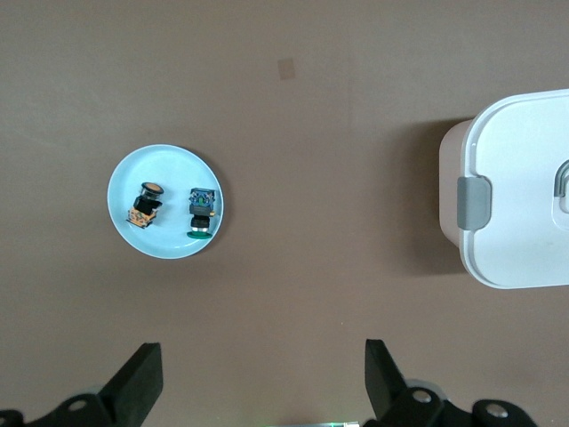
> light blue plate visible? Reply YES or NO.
YES
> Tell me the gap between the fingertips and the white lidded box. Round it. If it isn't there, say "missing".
approx. 38 cm
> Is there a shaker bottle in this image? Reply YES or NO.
NO
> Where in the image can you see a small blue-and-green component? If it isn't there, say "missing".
202,212
